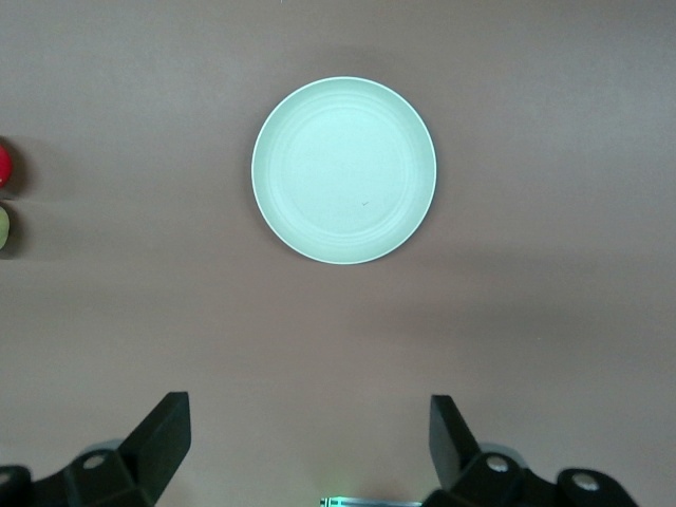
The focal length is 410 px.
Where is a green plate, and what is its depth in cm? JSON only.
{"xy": [343, 169], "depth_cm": 51.4}
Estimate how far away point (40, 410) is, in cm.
59.5
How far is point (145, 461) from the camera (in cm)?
11.6
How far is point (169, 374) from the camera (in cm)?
58.0
